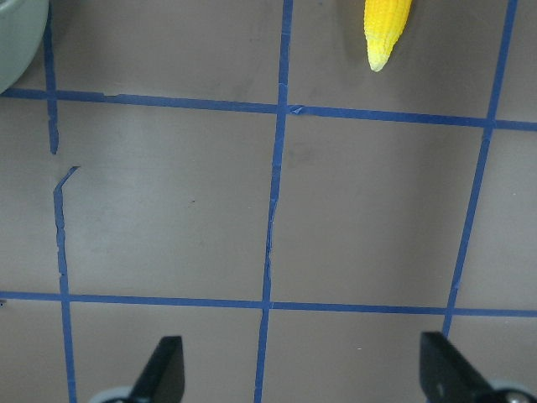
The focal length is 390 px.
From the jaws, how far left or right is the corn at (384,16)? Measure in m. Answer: 0.095 meters right
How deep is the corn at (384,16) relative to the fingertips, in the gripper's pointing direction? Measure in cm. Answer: around 23.3 centimeters
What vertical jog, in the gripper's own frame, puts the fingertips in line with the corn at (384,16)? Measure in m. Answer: 0.212 meters up
